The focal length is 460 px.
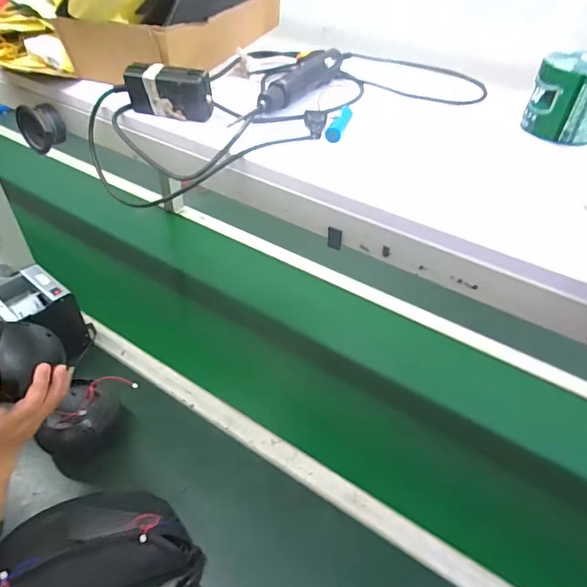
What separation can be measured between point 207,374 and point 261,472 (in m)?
0.62

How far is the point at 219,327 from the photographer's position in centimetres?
130.6

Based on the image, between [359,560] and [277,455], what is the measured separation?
19.6cm

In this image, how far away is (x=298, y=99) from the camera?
22.35 inches

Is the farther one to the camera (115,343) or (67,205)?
(67,205)

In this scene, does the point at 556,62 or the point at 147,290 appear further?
the point at 147,290

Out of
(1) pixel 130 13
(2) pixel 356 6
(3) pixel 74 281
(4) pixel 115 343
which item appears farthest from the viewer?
(2) pixel 356 6

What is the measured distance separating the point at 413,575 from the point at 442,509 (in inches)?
21.11

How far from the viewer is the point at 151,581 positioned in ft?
2.00

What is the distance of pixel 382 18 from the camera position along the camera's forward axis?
2107 millimetres

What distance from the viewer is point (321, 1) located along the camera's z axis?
85.53 inches

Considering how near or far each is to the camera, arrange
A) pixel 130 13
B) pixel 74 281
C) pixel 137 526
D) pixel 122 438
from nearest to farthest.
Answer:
pixel 130 13 → pixel 137 526 → pixel 122 438 → pixel 74 281

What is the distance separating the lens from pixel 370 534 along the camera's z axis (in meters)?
0.68

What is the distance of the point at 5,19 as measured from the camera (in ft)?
2.11

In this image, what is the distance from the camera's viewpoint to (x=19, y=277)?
0.85 m

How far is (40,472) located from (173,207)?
2.528 feet

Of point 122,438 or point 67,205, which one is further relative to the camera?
point 67,205

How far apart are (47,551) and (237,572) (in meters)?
0.26

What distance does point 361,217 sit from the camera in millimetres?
440

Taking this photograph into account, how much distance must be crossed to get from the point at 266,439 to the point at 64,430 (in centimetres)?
32.4

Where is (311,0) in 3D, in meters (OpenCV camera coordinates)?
(0.088, -1.419, 2.207)

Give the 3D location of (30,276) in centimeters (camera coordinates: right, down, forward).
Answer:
(-49.2, -3.1, 85.5)

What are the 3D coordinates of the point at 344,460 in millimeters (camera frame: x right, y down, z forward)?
(139, 459, 1251)
